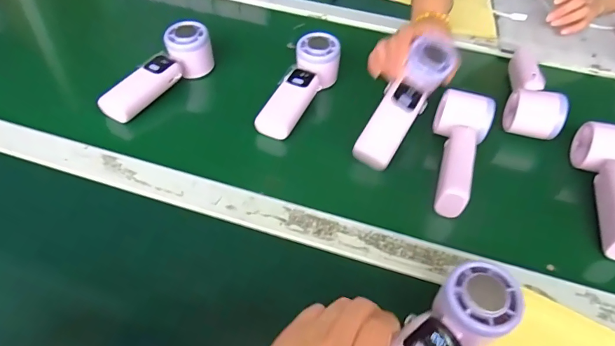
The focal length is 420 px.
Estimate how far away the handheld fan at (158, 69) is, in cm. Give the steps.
Edges: (207, 27), (116, 120)
Actual span: about 16.6 cm
Apparent span = sqrt((207 - 116)^2 + (120 - 27)^2) = 130 px
Distance = focal length * actual span / apparent span = 420 * 16.6 / 130 = 53.6 cm
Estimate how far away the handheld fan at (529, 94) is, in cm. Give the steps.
Edges: (527, 49), (527, 137)
Actual span: about 11.6 cm
Apparent span = 137 - 49 = 88 px
Distance = focal length * actual span / apparent span = 420 * 11.6 / 88 = 55.4 cm
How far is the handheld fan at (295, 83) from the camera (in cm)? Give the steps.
Edges: (331, 34), (274, 139)
Actual span: about 15.1 cm
Apparent span = sqrt((331 - 274)^2 + (139 - 34)^2) = 119 px
Distance = focal length * actual span / apparent span = 420 * 15.1 / 119 = 53.3 cm
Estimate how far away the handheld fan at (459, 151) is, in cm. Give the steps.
Edges: (472, 92), (436, 212)
Actual span: about 13.7 cm
Apparent span = sqrt((472 - 436)^2 + (212 - 92)^2) = 125 px
Distance = focal length * actual span / apparent span = 420 * 13.7 / 125 = 46.0 cm
